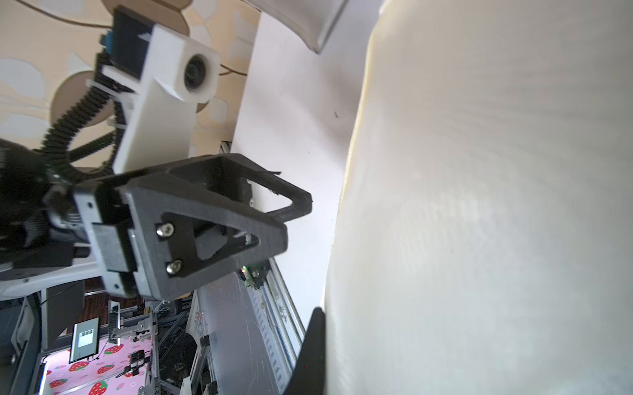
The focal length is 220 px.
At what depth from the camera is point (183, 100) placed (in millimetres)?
140

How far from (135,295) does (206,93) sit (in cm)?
12.4

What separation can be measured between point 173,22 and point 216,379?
2.825 ft

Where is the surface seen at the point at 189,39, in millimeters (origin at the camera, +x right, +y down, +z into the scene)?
(-77, -84, 129)

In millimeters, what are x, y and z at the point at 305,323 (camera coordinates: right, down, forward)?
(-23, 173, 316)

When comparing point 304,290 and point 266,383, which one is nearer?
point 304,290

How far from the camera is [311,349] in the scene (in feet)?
0.23

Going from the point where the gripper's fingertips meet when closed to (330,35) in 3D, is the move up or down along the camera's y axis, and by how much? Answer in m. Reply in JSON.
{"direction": "up", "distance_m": 0.235}

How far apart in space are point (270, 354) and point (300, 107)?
0.39m

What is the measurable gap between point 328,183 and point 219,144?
531 millimetres

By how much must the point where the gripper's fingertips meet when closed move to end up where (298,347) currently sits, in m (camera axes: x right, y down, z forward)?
(-0.035, 0.161, 0.230)

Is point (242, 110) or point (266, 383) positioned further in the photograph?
point (242, 110)

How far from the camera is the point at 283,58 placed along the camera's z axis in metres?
0.37

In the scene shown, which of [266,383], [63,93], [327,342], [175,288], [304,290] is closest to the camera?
[327,342]

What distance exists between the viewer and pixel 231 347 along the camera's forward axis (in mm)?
548

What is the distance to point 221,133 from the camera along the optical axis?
2.168ft

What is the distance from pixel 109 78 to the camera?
0.14 metres

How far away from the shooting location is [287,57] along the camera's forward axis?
1.176 ft

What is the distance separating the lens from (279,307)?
36.8cm

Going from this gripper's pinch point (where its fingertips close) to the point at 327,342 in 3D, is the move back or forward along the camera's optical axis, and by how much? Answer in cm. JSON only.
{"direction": "back", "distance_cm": 2.0}

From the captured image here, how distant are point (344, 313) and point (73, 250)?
8.55 inches

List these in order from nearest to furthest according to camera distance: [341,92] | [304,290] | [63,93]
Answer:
[341,92]
[304,290]
[63,93]

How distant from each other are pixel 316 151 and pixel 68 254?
0.810 ft

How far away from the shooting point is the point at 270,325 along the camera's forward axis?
384 mm

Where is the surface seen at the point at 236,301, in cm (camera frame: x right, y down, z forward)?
(-20.0, 23.8, 52.0)

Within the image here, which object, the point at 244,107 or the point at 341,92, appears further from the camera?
the point at 244,107

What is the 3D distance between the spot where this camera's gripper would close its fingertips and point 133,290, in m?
0.12
